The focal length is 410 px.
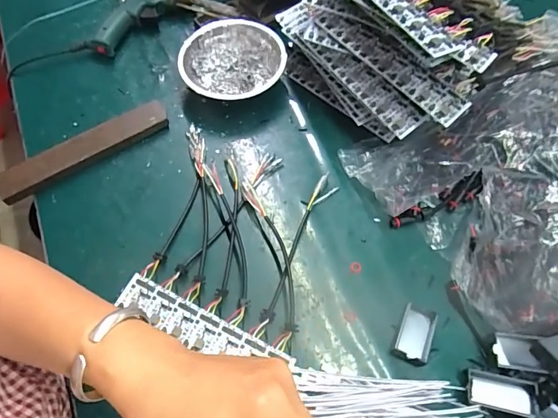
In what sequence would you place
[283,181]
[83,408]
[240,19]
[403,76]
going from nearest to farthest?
[83,408], [403,76], [283,181], [240,19]

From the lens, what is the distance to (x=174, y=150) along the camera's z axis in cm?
47.1

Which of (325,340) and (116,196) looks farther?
(116,196)

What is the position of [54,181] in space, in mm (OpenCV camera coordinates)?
(-252, -30, 443)

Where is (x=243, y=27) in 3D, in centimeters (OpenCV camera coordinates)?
(-4.6, -23.2, 52.1)

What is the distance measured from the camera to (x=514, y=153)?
0.400 m

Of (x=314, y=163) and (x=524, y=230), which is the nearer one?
(x=524, y=230)

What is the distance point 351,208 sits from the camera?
45.5 cm

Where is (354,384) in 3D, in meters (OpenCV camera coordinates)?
(0.066, 0.156, 0.371)

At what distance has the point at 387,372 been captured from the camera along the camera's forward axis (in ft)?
1.254

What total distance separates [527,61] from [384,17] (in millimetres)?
187

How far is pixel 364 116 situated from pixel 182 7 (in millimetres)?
298

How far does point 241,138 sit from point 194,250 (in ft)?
0.507

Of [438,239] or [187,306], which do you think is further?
[438,239]

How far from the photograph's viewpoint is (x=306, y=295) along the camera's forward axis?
411 millimetres

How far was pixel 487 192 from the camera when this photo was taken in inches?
15.25

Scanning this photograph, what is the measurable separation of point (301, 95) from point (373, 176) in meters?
0.152

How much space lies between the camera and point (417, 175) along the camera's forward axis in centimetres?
41.9

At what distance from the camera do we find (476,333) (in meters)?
0.397

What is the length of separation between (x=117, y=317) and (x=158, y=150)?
10.22 inches

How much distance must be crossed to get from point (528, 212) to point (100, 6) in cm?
58.8

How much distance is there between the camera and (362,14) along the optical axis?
0.421m

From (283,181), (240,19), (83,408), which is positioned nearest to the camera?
(83,408)
